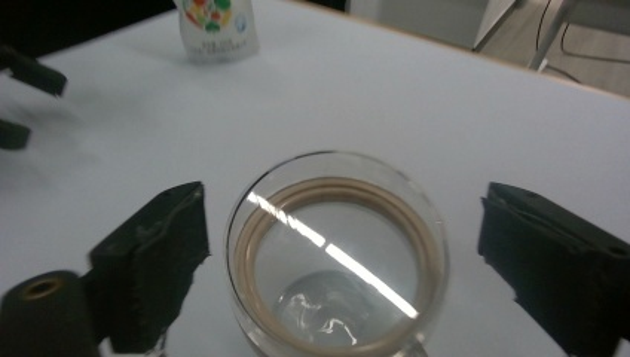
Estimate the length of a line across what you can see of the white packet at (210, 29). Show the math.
Physical size ≈ 8.4 cm
Endpoints: (180, 32), (253, 25)
Size in pixels = sqrt((253 - 180)^2 + (32 - 25)^2) = 73 px
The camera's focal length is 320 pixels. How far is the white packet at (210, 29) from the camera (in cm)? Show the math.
Distance = focal length * physical size / size in pixels = 320 * 8.4 / 73 = 36.8 cm
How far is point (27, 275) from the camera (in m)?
0.22
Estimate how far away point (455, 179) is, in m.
0.26
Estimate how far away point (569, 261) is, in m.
0.07
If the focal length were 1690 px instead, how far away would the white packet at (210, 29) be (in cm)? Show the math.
Distance = focal length * physical size / size in pixels = 1690 * 8.4 / 73 = 194.5 cm
